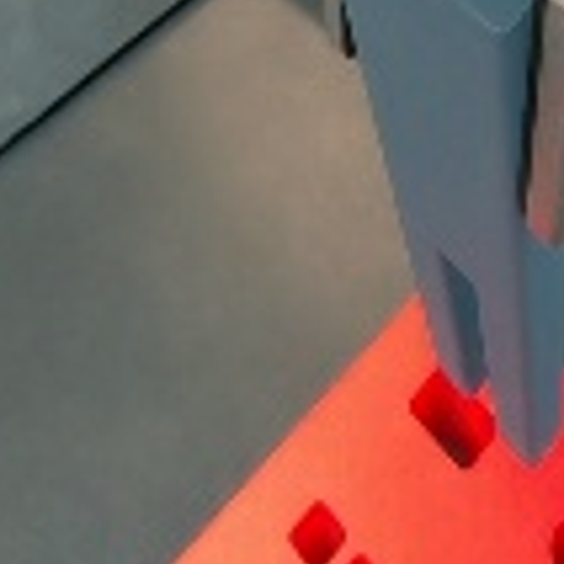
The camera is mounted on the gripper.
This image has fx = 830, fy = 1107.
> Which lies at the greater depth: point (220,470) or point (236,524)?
Point (220,470).
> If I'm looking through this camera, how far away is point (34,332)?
Approx. 469 millimeters.
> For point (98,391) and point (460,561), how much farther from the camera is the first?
Approx. 118 millimeters.
